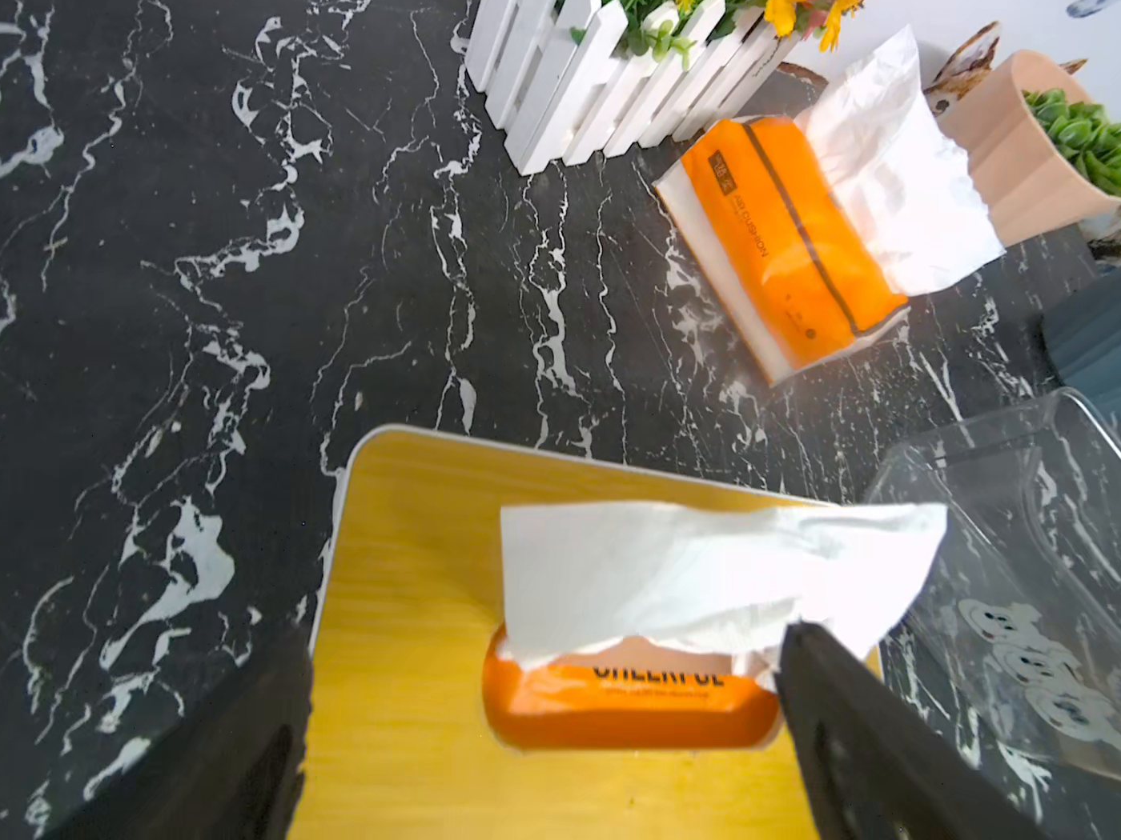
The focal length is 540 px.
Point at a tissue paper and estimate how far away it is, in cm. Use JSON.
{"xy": [584, 594], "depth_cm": 13.2}
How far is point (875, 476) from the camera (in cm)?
37.6
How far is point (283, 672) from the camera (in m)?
0.085
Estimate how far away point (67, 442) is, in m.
0.212
